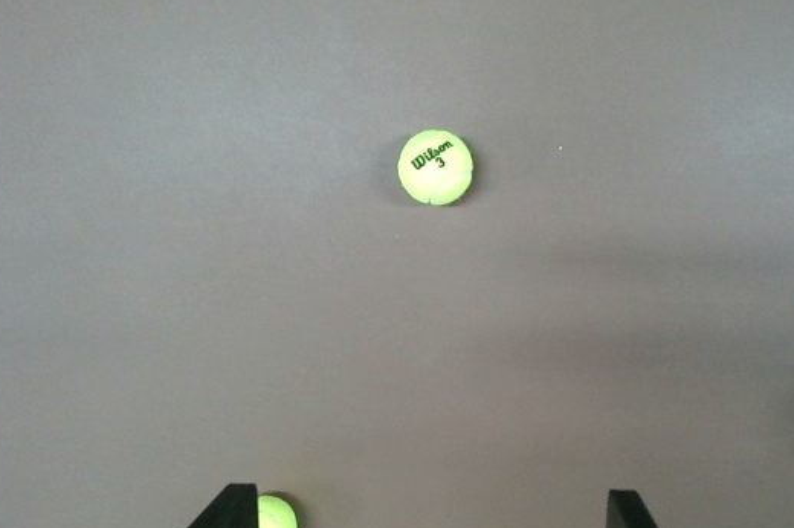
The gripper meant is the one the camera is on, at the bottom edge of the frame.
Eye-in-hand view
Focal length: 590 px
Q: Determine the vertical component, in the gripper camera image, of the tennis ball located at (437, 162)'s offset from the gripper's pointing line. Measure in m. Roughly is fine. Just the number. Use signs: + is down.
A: -0.15
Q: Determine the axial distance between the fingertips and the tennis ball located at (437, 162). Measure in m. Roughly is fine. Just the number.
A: 0.37
